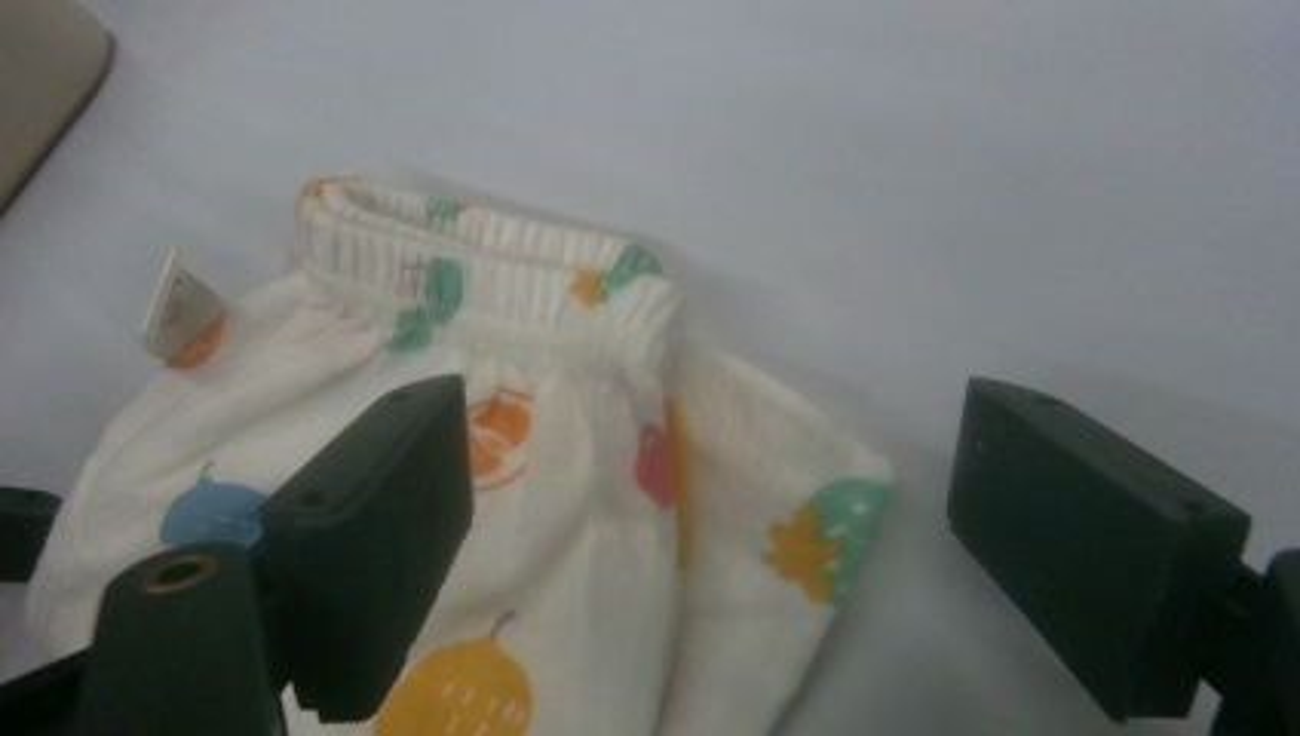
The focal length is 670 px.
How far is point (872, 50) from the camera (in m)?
0.15
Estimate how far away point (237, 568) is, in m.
0.06
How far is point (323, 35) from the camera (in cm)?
23.0
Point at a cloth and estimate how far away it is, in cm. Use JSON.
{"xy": [679, 507], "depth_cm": 11.4}
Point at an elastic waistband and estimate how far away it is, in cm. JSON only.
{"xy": [528, 283], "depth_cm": 13.4}
